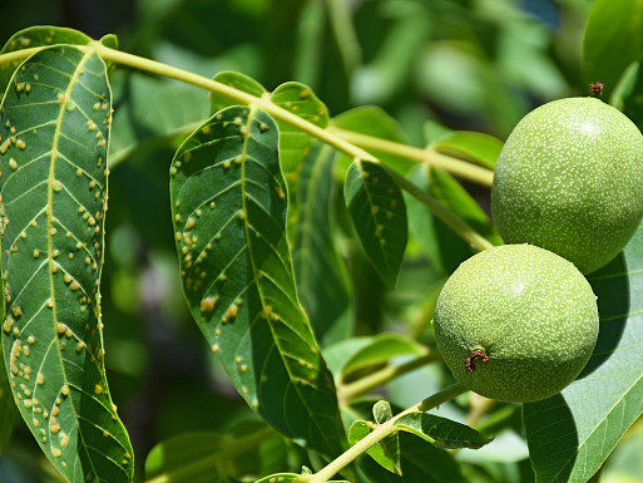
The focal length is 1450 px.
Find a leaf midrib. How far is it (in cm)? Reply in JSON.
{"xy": [49, 249], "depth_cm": 36.7}
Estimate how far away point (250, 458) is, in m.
0.449
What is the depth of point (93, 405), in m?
0.365
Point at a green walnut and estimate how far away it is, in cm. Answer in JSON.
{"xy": [573, 181], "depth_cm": 35.7}
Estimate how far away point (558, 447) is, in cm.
36.7
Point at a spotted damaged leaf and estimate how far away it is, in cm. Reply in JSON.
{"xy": [248, 275], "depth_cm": 38.6}
